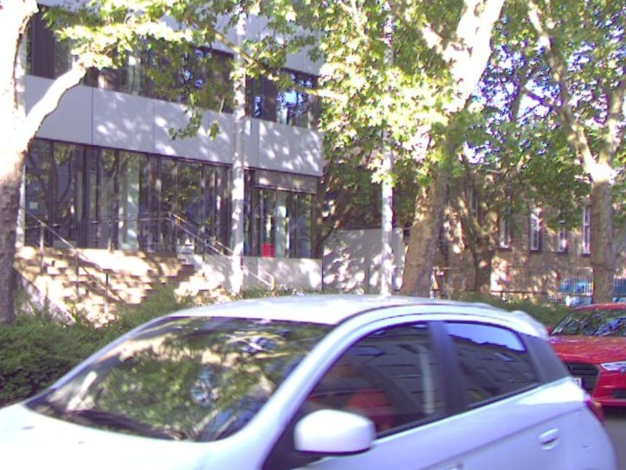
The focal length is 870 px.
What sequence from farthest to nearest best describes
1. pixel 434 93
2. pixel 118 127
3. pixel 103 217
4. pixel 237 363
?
pixel 118 127 > pixel 103 217 > pixel 434 93 > pixel 237 363

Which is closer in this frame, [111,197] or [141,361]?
[141,361]

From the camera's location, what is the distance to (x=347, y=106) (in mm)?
16101

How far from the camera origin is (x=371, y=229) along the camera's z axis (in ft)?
144

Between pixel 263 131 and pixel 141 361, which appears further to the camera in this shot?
pixel 263 131

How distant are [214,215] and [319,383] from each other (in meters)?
25.5

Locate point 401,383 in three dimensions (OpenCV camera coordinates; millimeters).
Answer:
(389, 664, 4179)

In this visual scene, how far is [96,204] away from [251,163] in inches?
258

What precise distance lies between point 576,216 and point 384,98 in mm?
35706

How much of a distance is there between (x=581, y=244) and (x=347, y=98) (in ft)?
149

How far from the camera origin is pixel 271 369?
4890 mm

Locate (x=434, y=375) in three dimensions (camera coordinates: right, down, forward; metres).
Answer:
(0.54, 0.63, 4.22)

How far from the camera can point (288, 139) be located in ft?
107

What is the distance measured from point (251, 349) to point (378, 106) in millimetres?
9971

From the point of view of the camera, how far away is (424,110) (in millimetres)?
14137

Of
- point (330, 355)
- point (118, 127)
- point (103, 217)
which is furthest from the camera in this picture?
point (118, 127)

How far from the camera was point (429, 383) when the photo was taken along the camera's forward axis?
4.19 meters

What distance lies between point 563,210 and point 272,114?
2250 centimetres

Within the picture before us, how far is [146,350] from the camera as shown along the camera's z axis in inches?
165

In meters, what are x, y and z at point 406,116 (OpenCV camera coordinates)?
(1.36, -1.75, 14.13)

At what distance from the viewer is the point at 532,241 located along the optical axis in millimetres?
53401

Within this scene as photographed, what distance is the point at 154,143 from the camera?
1084 inches
